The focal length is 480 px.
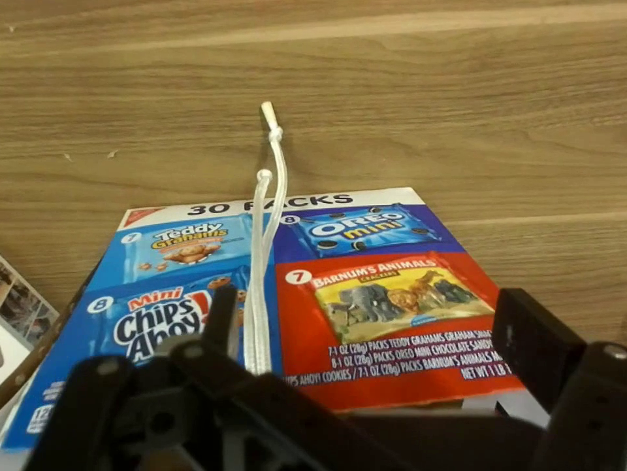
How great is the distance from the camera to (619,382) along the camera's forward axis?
0.340 feet

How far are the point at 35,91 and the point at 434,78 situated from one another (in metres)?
0.29

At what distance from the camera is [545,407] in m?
0.14

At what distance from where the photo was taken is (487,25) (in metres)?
0.35

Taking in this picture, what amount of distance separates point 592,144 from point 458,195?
0.11m

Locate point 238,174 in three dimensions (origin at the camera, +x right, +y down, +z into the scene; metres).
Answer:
(-0.060, -0.049, 0.381)

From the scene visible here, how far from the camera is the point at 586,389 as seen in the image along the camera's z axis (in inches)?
3.85

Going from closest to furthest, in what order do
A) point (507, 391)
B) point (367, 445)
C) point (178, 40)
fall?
point (367, 445)
point (507, 391)
point (178, 40)

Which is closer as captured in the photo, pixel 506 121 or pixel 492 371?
pixel 492 371

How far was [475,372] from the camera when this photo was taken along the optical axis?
0.20m

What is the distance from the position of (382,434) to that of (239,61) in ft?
1.00

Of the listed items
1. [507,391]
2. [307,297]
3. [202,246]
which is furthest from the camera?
[202,246]

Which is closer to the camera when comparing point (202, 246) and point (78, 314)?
point (78, 314)

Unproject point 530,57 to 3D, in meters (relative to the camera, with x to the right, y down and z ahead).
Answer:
(0.156, -0.129, 0.361)

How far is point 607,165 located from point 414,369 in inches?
12.03

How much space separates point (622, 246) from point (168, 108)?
407 millimetres

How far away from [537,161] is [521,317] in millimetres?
291

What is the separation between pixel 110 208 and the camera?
1.259 feet

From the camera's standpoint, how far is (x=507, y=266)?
447 mm

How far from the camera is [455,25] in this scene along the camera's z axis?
1.135ft

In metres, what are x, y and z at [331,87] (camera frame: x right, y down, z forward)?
(0.013, -0.109, 0.357)

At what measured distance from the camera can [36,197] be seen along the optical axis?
373mm

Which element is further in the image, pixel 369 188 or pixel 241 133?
pixel 369 188
